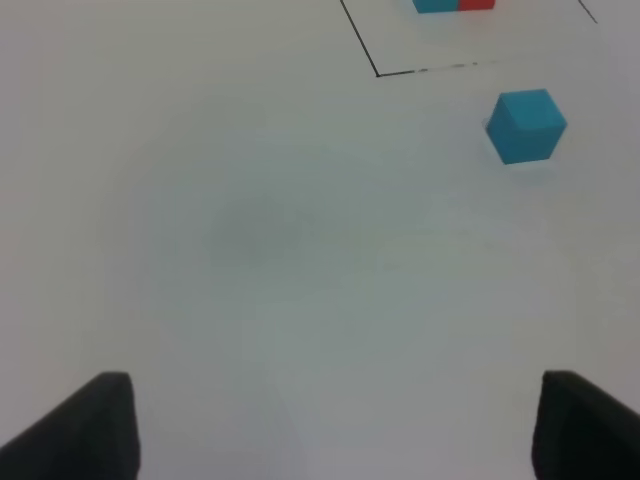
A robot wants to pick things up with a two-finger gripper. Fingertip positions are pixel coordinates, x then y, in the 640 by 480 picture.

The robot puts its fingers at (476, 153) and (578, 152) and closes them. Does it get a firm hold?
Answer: Yes

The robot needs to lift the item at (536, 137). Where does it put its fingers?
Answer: [[484, 114], [557, 158]]

